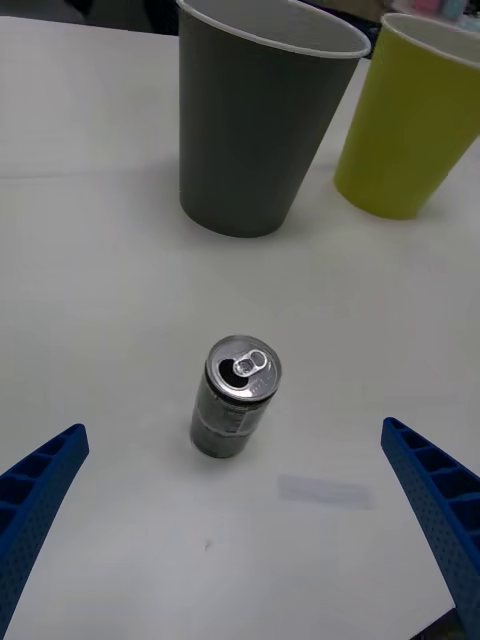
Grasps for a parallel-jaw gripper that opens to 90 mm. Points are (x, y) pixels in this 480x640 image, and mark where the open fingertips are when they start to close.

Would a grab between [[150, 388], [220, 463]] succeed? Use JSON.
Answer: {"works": false, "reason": "misses"}

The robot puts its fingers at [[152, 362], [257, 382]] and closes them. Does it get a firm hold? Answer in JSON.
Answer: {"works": false, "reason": "finger_hits_object"}

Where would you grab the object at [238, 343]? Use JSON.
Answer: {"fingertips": [[189, 368], [284, 406]]}

